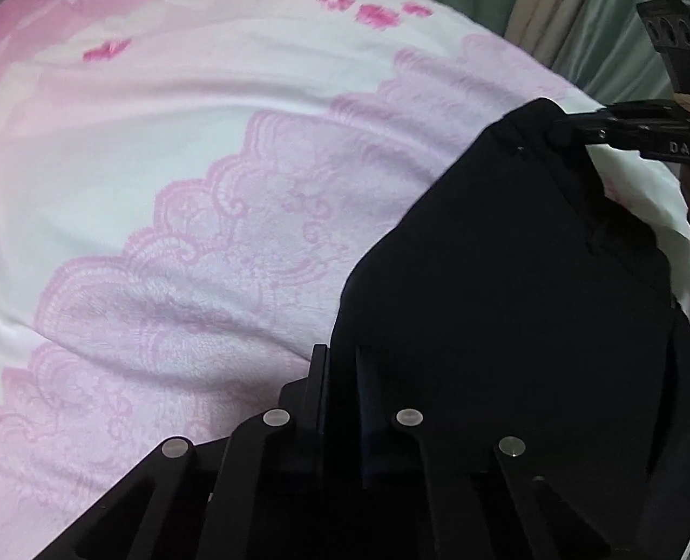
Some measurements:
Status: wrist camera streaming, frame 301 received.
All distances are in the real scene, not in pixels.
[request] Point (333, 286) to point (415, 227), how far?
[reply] 5 centimetres.
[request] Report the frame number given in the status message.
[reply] Frame 301
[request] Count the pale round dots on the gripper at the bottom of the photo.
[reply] Four dots
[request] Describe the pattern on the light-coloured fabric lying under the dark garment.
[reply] It has a pink, lace-like scalloped print on a white background, with small pink flower shapes near the top.
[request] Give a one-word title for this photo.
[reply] Laundry
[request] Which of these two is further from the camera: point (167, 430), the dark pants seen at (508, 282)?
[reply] The dark pants seen at (508, 282).
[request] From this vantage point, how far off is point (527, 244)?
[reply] 16 centimetres.
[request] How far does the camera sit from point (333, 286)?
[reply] 15 centimetres.
